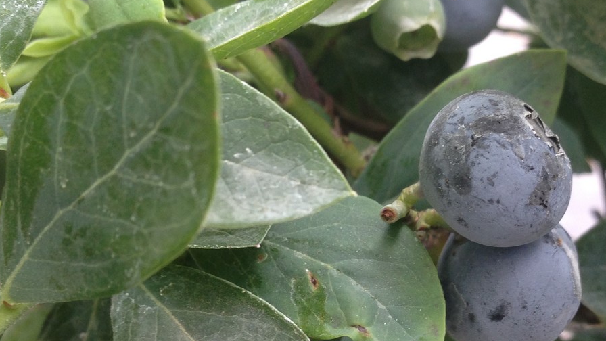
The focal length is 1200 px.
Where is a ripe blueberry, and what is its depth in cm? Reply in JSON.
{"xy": [494, 170], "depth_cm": 11.6}
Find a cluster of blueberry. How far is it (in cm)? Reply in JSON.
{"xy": [500, 226], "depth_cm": 11.9}
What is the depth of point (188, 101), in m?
0.093
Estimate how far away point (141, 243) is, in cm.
10.0
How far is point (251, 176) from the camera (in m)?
0.101
